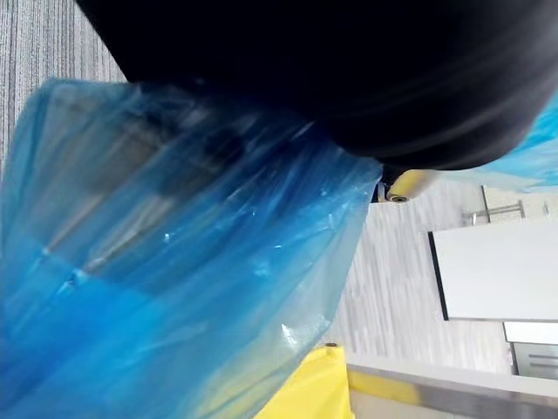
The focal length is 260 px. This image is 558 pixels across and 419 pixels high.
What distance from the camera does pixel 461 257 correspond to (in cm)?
223.3

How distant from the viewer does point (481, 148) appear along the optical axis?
0.212 ft

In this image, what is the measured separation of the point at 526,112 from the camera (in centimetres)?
5.8

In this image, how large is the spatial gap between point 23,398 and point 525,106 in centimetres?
17.5

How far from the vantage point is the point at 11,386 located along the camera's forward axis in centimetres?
9.2

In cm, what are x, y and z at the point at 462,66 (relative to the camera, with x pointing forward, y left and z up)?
(4.7, -3.1, 2.7)

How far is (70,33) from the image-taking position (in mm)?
611

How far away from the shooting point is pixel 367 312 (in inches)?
51.41

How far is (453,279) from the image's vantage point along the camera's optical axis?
7.325 ft

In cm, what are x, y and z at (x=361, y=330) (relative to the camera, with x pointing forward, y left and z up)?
(124.5, -35.5, -52.9)

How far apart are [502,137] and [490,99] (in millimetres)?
16

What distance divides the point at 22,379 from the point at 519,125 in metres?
0.175

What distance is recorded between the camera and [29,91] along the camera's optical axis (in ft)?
1.803

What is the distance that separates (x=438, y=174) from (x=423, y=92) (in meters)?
0.041

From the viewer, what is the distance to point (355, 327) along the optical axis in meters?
1.213

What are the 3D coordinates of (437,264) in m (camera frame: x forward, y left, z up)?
(2.142, -1.227, -0.371)

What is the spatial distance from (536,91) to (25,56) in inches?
33.29

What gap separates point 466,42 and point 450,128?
1.9 cm
